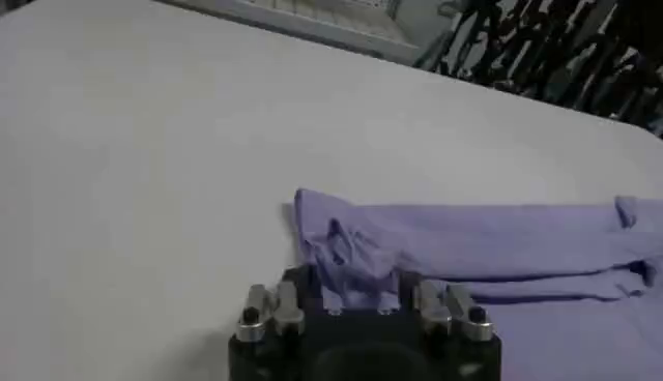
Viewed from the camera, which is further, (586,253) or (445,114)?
(445,114)

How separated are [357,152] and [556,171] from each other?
0.30 metres

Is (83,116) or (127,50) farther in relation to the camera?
(127,50)

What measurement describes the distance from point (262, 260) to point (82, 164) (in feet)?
0.50

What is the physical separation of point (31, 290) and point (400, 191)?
0.919 feet

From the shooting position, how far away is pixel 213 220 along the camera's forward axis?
0.25 meters

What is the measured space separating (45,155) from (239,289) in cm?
17.7

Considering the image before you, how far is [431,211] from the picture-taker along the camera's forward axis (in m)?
0.31

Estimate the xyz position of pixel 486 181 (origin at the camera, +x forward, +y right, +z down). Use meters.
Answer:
(0.397, 0.179, -0.015)

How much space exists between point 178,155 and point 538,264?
32.0cm

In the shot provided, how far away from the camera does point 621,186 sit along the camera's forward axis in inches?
19.50

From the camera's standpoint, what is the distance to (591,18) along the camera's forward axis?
1318 mm

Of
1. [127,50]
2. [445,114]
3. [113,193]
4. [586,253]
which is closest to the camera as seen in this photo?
[113,193]

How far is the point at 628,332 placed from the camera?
0.27 m

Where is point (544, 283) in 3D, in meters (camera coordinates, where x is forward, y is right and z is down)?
(0.281, 0.176, 0.073)

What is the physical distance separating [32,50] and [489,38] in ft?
3.73

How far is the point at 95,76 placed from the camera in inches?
13.14

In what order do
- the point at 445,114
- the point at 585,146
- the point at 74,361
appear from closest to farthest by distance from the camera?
1. the point at 74,361
2. the point at 445,114
3. the point at 585,146

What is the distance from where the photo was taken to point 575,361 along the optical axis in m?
0.23

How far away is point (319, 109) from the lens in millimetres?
411

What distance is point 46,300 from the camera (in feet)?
0.58

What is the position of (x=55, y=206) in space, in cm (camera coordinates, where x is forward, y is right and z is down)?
(21.9, -17.9, 0.8)

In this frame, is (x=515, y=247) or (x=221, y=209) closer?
(x=221, y=209)
